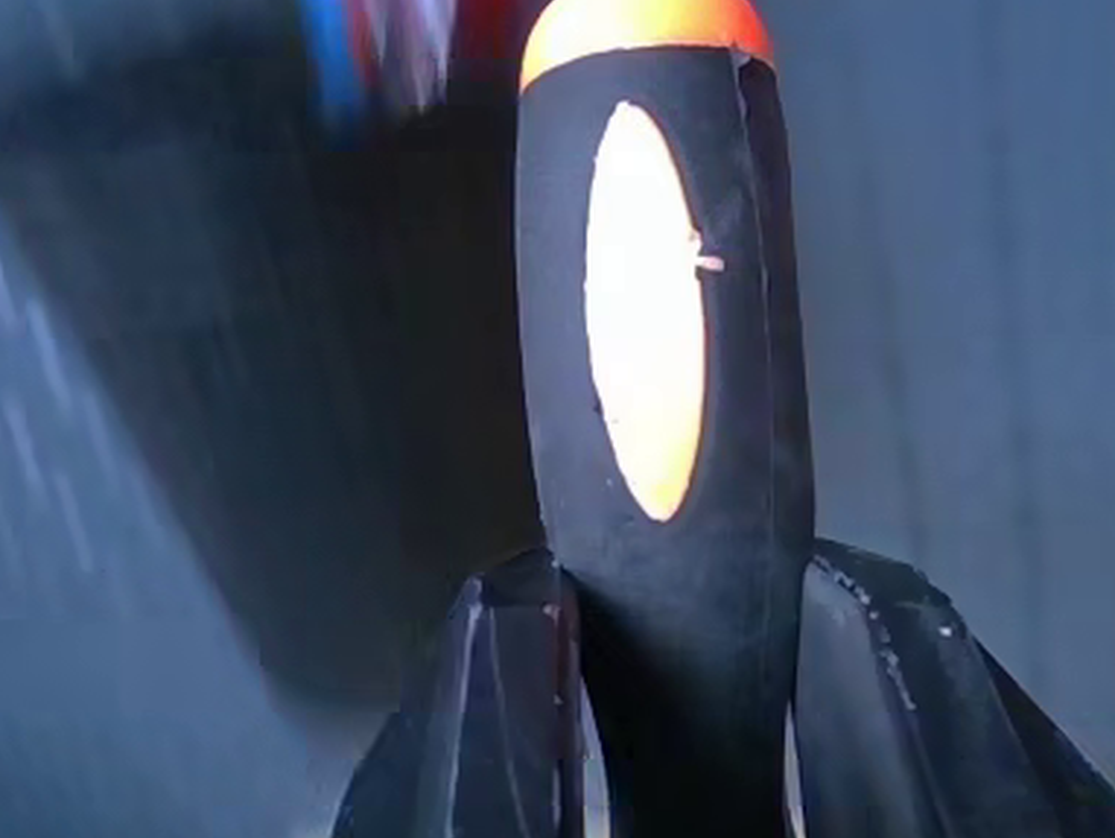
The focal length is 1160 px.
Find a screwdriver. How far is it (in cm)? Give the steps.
Pixel: (658, 448)
Opposite edges: (555, 551), (811, 531)
Apparent size = sqrt((811 - 555)^2 + (551 - 531)^2) = 257 px
Physical size: about 2.1 cm
Distance from the camera = focal length * physical size / apparent size = 1160 * 2.1 / 257 = 9.5 cm
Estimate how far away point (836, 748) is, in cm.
8.7
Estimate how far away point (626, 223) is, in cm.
9.0
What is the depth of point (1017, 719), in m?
0.075
